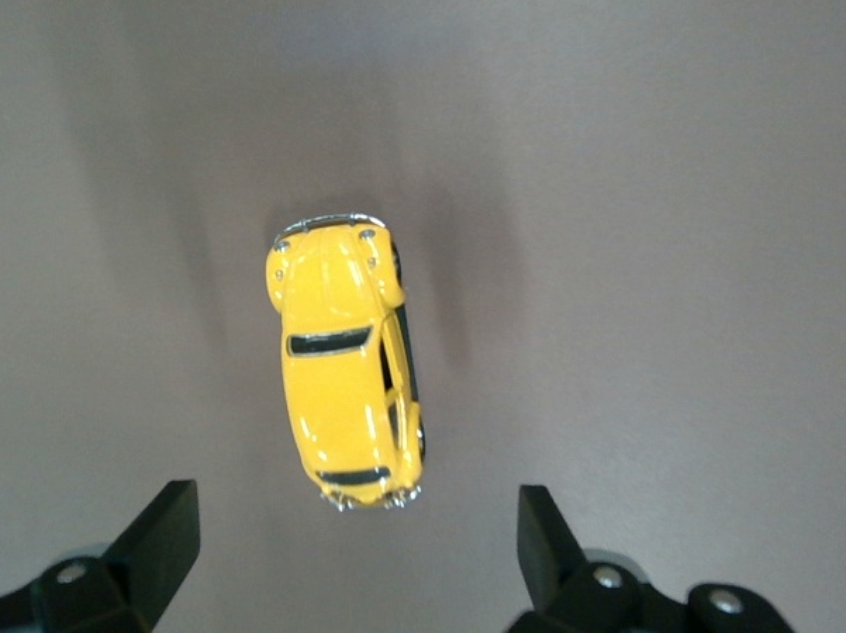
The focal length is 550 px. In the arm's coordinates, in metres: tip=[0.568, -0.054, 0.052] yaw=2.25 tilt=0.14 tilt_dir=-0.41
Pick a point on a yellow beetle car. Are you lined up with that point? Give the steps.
Yellow beetle car: at (334, 267)
Going straight down, the gripper lands at: (374, 461)
Offset right in the image ≈ -0.014 m
Offset up in the image ≈ 0.065 m
Image right, in the arm's axes = (cos(yaw), sin(yaw)) = (cos(2.25), sin(2.25)) = (-0.628, 0.778)
Image up, in the arm's axes = (-sin(yaw), cos(yaw)) = (-0.778, -0.628)
Move = offset right × image right + offset up × image up = -0.014 × (-0.628, 0.778) + 0.065 × (-0.778, -0.628) = (-0.042, -0.052) m
Target = tip + move = (0.568, -0.054) + (-0.042, -0.052) = (0.526, -0.106) m
Length of the move = √((-0.042)² + (-0.052)²) = 0.067 m
Lined up (within 0.02 m)? 0.067 ≥ 0.02, so no
